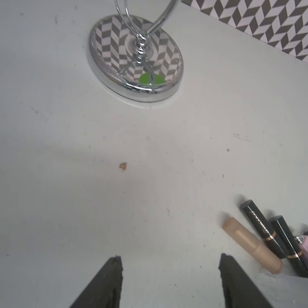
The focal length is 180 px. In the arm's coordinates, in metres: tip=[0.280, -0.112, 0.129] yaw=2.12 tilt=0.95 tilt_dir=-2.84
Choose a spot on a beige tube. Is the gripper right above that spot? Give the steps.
Beige tube: pixel (251, 249)
Spot straight below the gripper: (126, 254)
Offset right in the image ~ 0.156 m
Offset up in the image ~ 0.006 m
Image right, in the arm's axes = (cos(yaw), sin(yaw)) = (cos(2.12), sin(2.12)) = (-0.522, 0.853)
Image up, in the arm's axes = (-sin(yaw), cos(yaw)) = (-0.853, -0.522)
Move = offset right * image right + offset up * image up = 0.156 * (-0.522, 0.853) + 0.006 * (-0.853, -0.522) = (-0.087, 0.130) m
New position = tip + move = (0.280, -0.112) + (-0.087, 0.130) = (0.193, 0.018) m
Distance to move = sqrt((-0.087)**2 + 0.130**2) = 0.156 m
Lined up (within 0.02 m)? 0.156 >= 0.02, so no
